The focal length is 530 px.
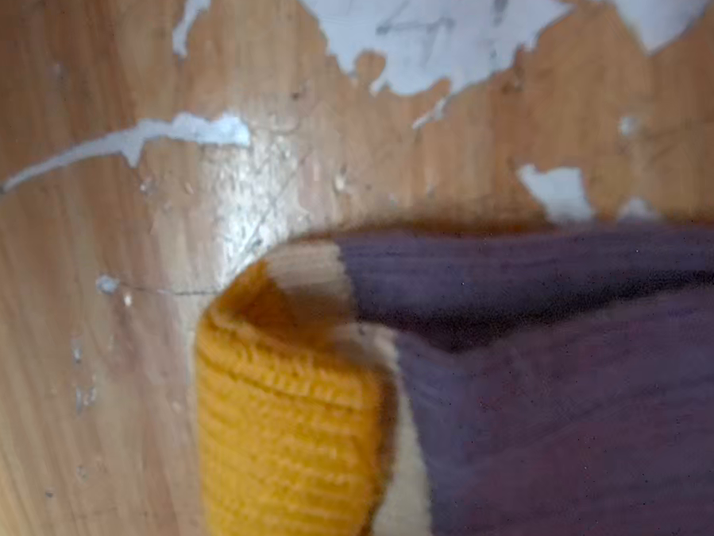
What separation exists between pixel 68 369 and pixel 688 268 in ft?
0.34

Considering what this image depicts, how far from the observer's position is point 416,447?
8.1cm

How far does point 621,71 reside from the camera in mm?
71

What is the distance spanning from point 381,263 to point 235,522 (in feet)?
0.13

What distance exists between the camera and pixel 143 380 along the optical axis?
0.10 m

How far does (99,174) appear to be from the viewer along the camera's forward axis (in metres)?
0.09

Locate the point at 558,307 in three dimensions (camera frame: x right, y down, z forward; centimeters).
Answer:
(2.6, 0.5, 7.6)

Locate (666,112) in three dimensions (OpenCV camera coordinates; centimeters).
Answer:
(3.6, -1.7, 7.1)

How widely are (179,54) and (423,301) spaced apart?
0.05m

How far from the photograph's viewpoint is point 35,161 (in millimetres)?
90

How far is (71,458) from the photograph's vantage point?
10.5cm

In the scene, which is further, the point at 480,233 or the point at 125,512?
the point at 125,512

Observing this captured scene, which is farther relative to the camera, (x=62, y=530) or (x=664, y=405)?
(x=62, y=530)

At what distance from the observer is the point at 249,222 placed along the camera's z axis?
85 mm

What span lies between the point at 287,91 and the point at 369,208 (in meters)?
0.02

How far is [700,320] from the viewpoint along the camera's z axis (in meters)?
0.07

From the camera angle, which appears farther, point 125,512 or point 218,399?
point 125,512
